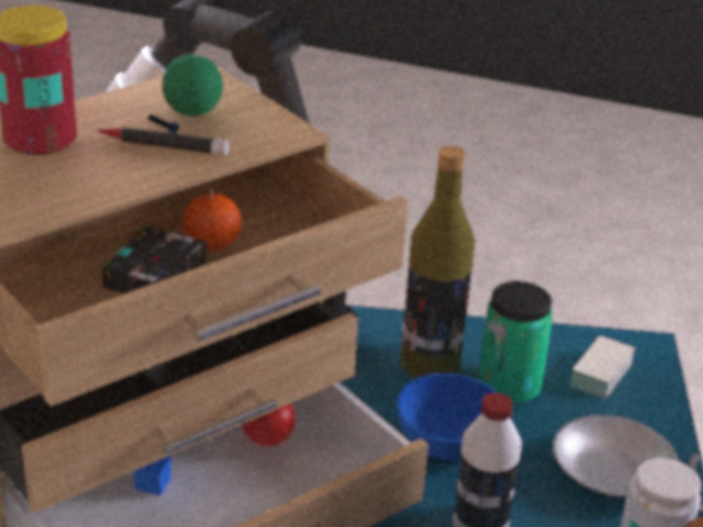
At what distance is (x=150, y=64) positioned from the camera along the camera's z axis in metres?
1.672

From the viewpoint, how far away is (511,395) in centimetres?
159.0

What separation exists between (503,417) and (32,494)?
18.66 inches

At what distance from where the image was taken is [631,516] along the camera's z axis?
1.364 meters

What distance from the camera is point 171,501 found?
1.409 metres

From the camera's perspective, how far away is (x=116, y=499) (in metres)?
1.406

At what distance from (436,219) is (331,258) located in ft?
0.961

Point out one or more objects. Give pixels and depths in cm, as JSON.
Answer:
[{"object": "marker", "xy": [167, 141], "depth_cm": 133.6}]

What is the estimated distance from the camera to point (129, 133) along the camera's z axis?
1342 millimetres

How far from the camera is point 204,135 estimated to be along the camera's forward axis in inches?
54.09

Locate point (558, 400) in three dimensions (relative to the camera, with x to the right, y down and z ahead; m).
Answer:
(0.249, 0.167, 1.612)

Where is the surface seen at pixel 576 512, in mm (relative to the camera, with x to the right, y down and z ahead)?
(243, 272, 1447)

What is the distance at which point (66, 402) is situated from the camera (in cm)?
140.1

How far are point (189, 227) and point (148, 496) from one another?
31.4cm
